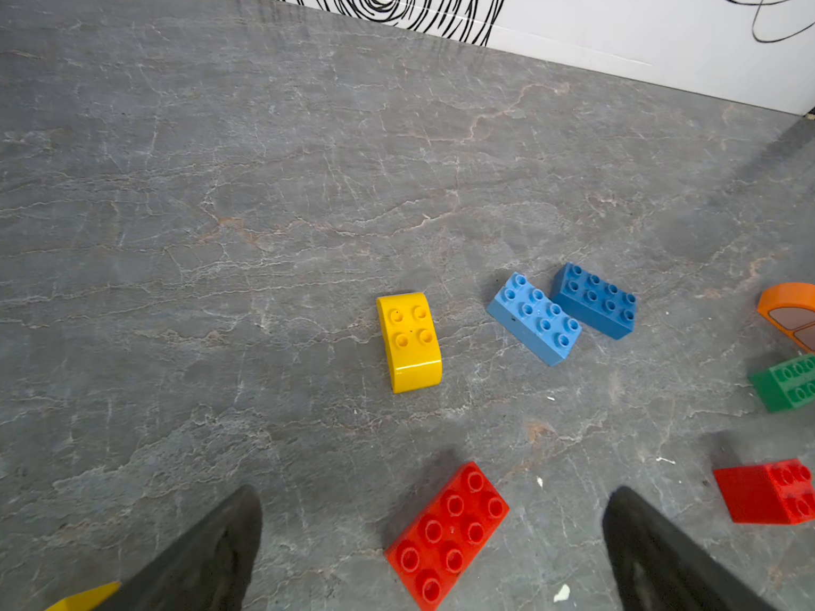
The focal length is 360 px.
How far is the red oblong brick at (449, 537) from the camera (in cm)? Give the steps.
Physical size ≈ 3.4 cm
Edge pixels: (420, 512), (473, 558)
Size in pixels = √((473 − 420)² + (558 − 512)²) = 70 px
Depth = focal length × physical size / size in pixels = 360 × 3.4 / 70 = 17.5 cm
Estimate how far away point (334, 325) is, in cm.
24.0
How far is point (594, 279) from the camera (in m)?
0.288
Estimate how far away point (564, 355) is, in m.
0.252
